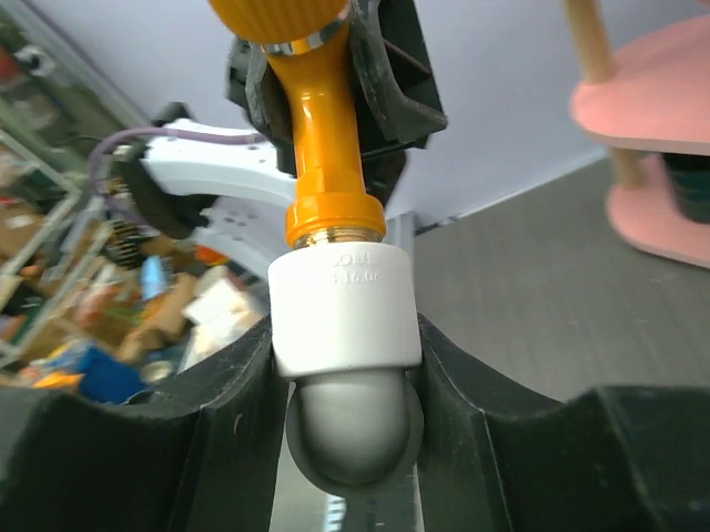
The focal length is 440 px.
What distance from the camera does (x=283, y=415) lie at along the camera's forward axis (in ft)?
0.363

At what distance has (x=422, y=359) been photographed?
10.4 cm

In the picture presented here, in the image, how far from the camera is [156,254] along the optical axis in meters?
3.105

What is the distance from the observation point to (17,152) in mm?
3061

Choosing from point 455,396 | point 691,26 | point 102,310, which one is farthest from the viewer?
point 102,310

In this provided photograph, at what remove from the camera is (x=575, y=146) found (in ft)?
2.326

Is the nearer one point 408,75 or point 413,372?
point 413,372

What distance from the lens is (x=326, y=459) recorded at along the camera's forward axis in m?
0.097

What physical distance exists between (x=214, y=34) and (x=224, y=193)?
354 mm

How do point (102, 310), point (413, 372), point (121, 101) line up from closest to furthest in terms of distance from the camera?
point (413, 372) → point (121, 101) → point (102, 310)

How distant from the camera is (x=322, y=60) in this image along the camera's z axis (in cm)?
11.4

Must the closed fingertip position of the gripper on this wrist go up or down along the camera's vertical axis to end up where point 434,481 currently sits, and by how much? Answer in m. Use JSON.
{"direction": "down", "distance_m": 0.021}

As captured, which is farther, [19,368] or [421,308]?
[19,368]

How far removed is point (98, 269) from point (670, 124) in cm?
336.1

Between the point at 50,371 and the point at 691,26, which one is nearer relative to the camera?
the point at 691,26

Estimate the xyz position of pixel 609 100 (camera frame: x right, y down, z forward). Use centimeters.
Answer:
(25.8, -16.9, 43.9)

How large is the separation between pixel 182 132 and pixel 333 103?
336mm

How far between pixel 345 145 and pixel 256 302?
816 mm

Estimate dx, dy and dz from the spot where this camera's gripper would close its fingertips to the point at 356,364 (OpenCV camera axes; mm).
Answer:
(3, 4, -55)

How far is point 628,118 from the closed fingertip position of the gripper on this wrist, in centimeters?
40.3

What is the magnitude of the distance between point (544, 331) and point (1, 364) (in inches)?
131.71

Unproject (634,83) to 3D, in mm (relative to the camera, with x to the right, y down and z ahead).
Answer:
(280, -184, 434)

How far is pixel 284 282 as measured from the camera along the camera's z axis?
0.340ft

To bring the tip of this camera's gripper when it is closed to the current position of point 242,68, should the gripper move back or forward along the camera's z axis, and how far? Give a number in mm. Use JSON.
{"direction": "forward", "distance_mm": 123}

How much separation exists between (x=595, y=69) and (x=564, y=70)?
0.195 meters

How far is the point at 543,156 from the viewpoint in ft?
2.389

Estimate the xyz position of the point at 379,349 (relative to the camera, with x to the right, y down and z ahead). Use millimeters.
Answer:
(5, 19, 97)
